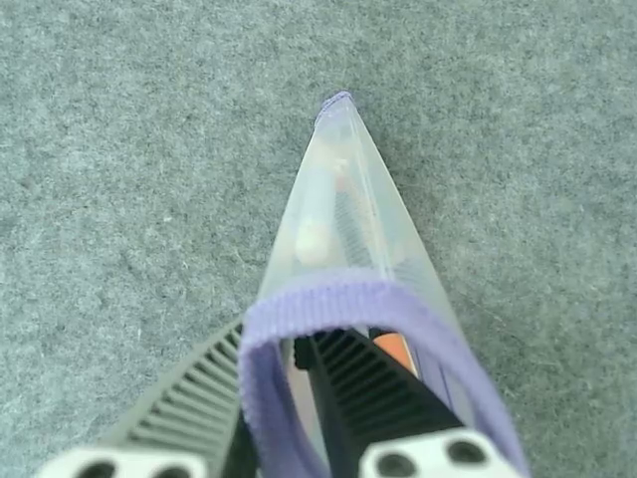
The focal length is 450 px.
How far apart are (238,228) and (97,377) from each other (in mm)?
114

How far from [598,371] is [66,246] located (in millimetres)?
337

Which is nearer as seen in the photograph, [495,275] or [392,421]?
[392,421]

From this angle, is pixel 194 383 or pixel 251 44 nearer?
pixel 194 383

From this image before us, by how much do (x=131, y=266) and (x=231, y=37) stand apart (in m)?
0.134

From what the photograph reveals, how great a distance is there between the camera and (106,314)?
0.251 metres

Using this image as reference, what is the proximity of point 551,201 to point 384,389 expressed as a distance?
0.751 ft

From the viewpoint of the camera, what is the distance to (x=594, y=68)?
10.33 inches

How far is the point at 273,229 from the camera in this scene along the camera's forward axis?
256 millimetres

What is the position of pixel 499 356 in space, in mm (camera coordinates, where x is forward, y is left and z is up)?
(287, -119, -76)

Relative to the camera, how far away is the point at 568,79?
0.858ft

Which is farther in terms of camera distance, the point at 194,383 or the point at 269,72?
the point at 269,72

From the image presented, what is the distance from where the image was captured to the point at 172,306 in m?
0.255

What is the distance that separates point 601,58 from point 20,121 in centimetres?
32.2

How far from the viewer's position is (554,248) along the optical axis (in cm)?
28.0

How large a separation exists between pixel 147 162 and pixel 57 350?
4.48 inches

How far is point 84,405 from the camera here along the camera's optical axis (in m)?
0.253

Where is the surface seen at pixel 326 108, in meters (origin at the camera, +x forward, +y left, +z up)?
(0.255, -0.009, 0.071)

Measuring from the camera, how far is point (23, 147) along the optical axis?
23.8cm

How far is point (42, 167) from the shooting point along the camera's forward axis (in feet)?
0.791

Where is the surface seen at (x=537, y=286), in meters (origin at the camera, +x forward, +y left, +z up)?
(0.283, -0.141, -0.032)
